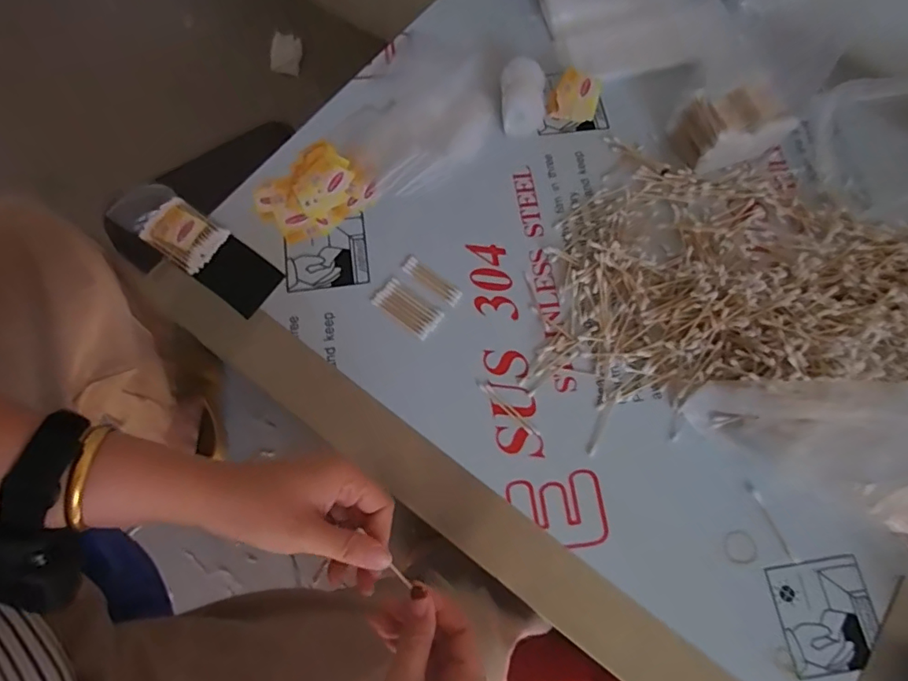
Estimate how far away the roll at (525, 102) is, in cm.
64.4
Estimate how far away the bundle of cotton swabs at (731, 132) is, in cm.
60.9
